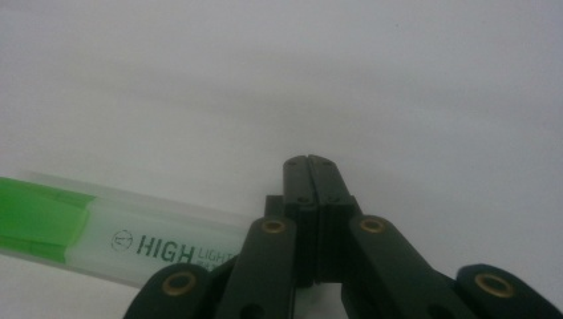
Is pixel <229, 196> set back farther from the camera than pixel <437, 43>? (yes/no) No
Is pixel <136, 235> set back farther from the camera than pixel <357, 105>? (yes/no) No
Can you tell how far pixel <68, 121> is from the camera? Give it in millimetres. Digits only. 131
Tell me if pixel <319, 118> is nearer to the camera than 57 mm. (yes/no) No
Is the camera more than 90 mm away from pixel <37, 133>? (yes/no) Yes
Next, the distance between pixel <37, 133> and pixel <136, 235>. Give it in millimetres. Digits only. 78
